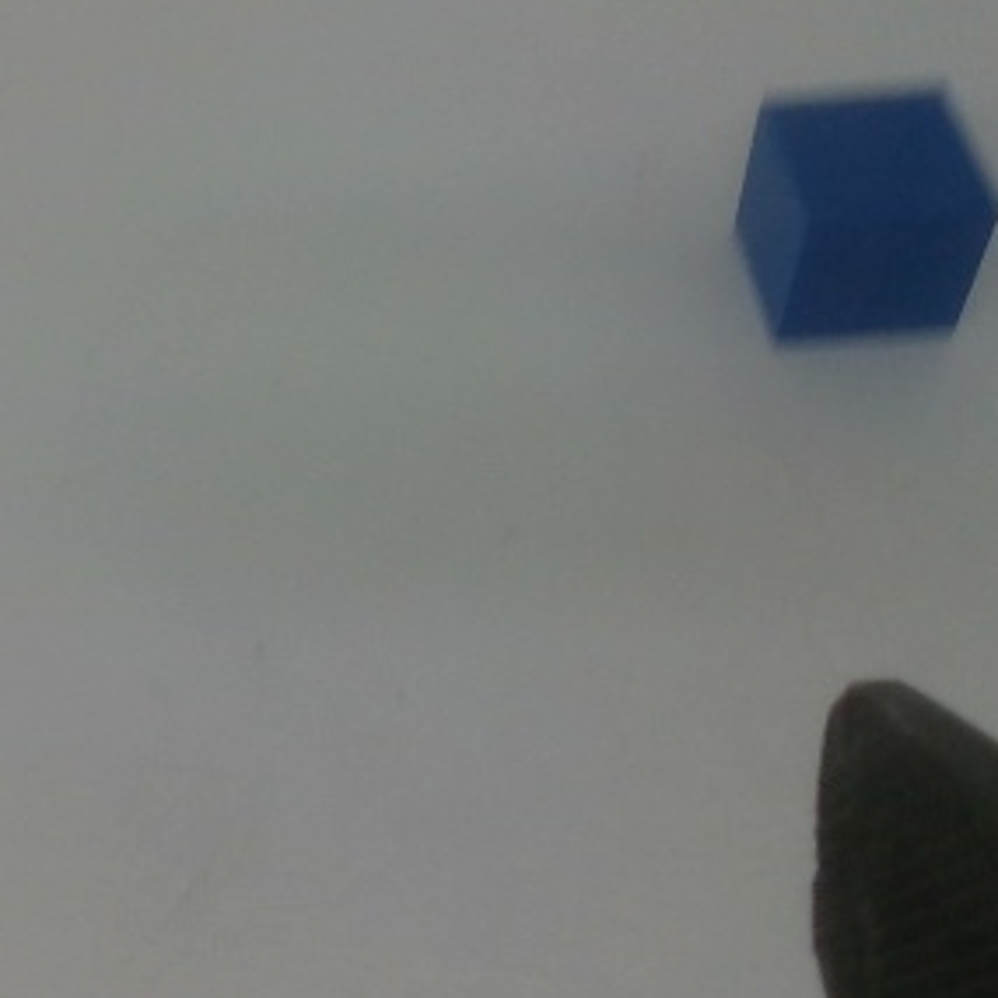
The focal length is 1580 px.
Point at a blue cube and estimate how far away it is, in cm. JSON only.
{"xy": [873, 208], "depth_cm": 41.0}
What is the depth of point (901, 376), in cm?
44.0
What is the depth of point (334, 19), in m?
0.564
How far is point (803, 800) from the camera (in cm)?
36.3
